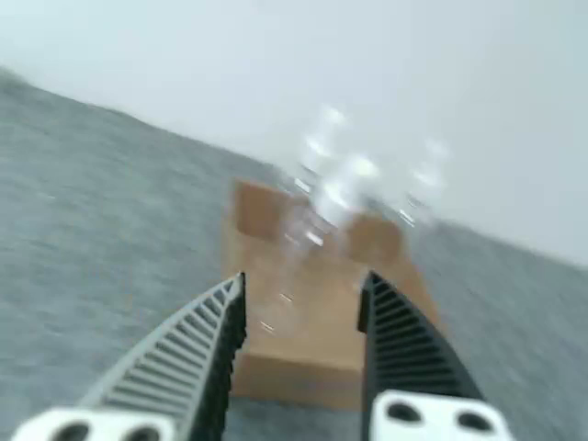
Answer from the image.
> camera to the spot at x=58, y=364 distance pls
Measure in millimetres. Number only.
219
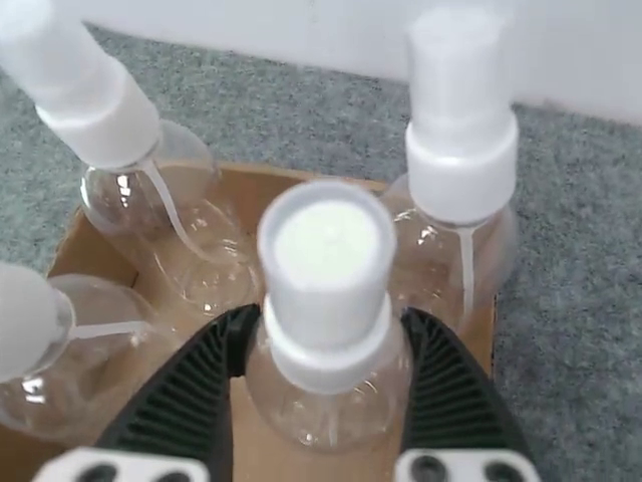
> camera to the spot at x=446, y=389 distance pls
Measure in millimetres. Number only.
98
